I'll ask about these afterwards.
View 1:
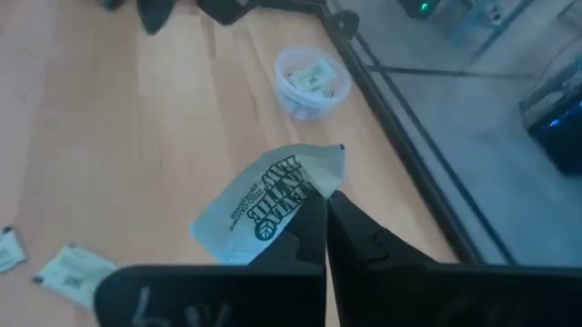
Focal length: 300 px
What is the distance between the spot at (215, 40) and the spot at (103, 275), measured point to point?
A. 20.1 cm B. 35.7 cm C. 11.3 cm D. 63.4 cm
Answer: B.
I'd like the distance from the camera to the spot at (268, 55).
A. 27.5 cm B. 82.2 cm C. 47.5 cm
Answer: C.
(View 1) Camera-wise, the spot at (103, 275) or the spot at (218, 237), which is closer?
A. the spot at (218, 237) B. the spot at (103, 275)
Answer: A.
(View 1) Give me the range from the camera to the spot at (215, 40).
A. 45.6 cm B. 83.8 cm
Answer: A.
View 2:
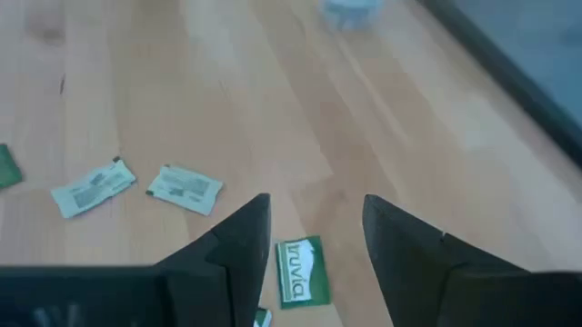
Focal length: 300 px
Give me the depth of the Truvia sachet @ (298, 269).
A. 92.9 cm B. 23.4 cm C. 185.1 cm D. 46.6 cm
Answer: B.
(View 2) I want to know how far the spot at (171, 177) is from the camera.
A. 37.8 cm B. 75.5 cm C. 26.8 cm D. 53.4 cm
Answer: C.
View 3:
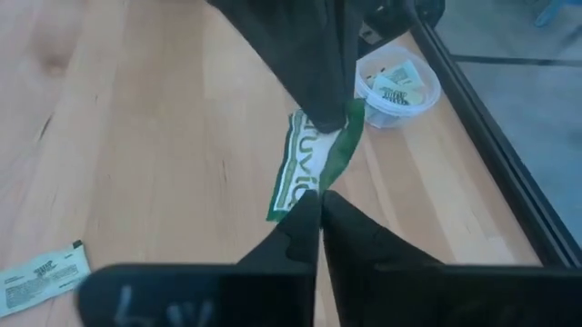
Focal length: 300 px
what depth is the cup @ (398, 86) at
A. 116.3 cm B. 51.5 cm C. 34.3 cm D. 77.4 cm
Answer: C.
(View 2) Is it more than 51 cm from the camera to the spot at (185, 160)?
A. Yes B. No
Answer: B.
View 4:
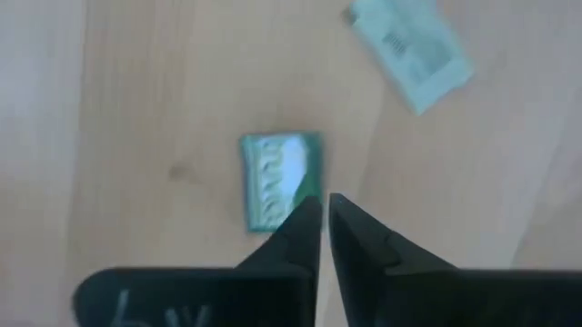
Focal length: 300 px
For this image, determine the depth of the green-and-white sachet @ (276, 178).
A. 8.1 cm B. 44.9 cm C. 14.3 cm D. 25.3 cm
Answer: C.
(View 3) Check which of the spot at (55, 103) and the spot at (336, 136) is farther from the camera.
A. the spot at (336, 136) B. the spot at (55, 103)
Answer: B.
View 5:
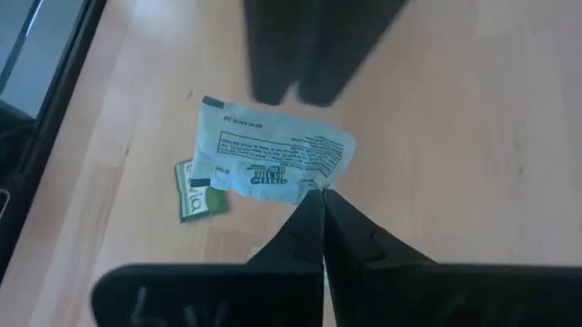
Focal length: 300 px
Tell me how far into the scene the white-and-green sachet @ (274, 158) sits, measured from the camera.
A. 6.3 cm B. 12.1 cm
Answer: B.
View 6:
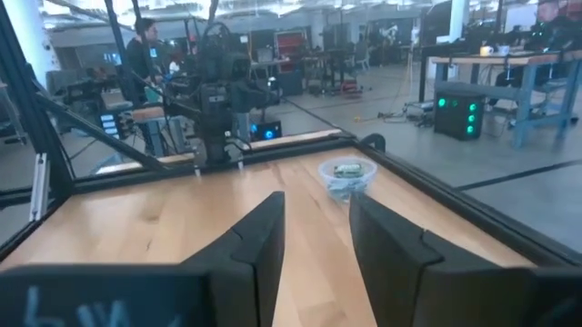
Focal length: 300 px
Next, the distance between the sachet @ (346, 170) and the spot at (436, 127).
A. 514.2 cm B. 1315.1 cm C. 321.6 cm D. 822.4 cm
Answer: C.
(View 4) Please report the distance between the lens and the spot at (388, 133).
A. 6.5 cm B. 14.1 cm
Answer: B.
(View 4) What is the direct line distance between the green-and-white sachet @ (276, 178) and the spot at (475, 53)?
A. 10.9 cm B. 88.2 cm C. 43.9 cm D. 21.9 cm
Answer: A.
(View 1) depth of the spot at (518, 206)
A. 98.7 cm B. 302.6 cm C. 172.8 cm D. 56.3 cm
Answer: C.
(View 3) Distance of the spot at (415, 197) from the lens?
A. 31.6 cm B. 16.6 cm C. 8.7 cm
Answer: A.
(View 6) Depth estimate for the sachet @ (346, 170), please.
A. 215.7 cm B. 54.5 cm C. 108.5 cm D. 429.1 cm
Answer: B.
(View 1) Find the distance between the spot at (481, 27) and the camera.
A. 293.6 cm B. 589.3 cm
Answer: A.
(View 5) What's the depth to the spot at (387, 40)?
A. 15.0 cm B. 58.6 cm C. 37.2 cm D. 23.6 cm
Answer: D.
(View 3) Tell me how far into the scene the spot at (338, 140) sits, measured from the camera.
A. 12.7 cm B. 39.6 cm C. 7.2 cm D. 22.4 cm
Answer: A.
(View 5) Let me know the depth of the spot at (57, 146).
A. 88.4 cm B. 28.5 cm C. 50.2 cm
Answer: B.
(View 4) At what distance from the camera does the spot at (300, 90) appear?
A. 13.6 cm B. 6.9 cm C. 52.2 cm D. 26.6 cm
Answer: A.
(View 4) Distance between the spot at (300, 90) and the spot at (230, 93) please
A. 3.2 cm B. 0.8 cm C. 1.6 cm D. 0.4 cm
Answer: A.
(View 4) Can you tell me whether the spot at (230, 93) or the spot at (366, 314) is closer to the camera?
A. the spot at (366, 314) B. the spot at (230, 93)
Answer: A.
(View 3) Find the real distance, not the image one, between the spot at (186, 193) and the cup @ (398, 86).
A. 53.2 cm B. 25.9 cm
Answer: B.
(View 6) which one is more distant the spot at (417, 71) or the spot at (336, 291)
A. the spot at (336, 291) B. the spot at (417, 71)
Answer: B.
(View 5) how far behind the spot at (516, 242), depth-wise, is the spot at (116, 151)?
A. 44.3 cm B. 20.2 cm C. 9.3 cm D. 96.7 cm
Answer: C.
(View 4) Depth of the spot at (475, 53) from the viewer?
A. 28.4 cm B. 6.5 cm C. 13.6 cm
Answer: C.
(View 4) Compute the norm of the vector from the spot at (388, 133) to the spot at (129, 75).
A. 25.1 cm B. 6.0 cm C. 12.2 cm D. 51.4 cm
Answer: C.
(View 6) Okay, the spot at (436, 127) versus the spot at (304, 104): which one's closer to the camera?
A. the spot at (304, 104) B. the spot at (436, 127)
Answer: B.
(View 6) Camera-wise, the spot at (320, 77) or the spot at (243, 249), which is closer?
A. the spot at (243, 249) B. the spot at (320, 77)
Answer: A.
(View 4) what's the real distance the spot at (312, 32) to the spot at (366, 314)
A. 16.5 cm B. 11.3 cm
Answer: B.
